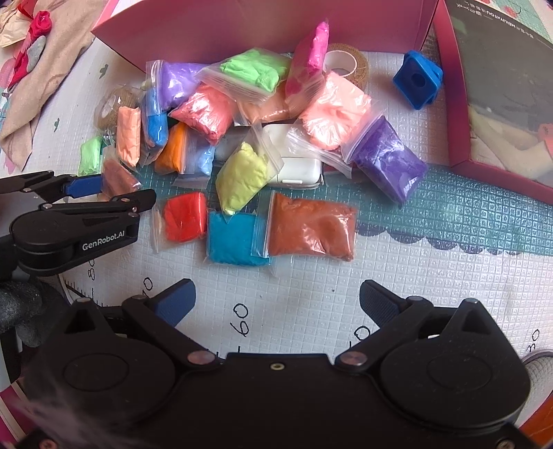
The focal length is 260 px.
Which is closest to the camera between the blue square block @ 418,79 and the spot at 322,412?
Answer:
the spot at 322,412
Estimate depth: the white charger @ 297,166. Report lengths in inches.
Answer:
6.6in
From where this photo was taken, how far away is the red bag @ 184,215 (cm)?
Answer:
20.4cm
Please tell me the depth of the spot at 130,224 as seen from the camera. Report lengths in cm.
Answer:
14.2cm
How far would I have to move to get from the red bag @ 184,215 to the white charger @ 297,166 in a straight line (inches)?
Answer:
4.0in
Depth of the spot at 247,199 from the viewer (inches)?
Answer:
6.9in
